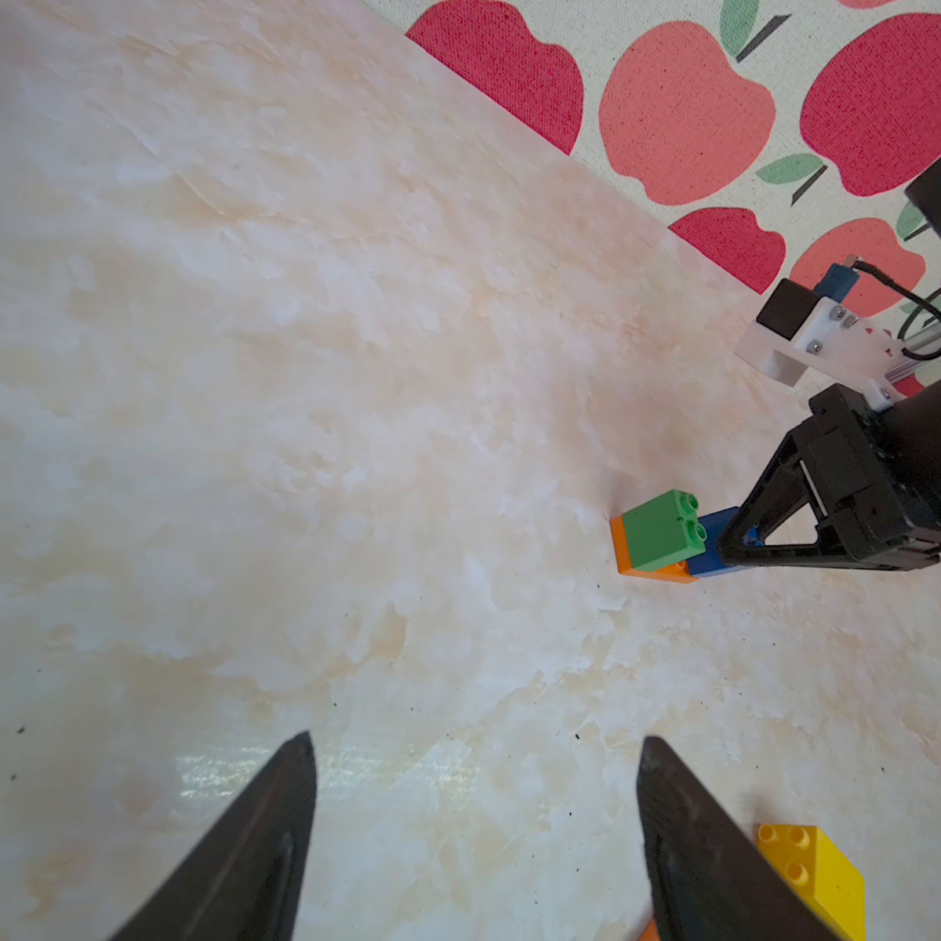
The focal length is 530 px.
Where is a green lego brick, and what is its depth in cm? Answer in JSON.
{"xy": [667, 534], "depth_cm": 28.4}
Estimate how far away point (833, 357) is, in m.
0.255
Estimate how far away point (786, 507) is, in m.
0.259
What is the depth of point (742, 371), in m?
0.527
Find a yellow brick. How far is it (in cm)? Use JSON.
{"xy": [808, 860], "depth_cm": 25.7}
